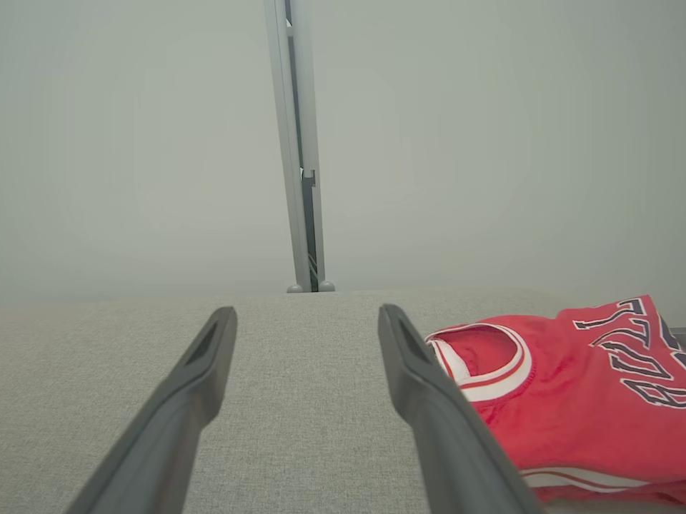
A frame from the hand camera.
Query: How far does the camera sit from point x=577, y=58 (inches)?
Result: Somewhere near 24.2 inches.
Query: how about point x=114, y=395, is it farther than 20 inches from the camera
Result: no
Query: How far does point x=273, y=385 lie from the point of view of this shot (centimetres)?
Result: Looks like 33.6 centimetres.
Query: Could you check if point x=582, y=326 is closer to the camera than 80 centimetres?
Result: yes
